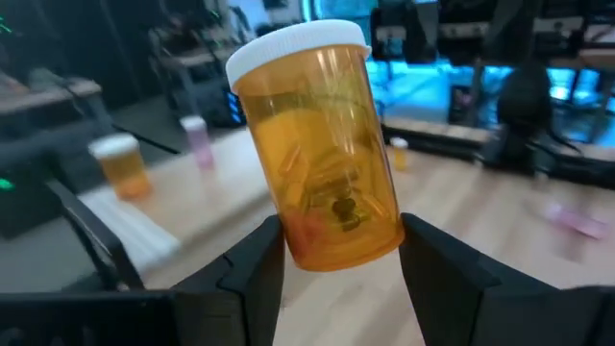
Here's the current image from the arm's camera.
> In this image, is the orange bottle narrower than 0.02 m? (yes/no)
No.
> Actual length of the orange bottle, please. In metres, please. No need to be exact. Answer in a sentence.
I'd put the orange bottle at 0.07 m.
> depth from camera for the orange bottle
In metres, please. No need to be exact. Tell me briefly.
About 0.09 m from the camera.
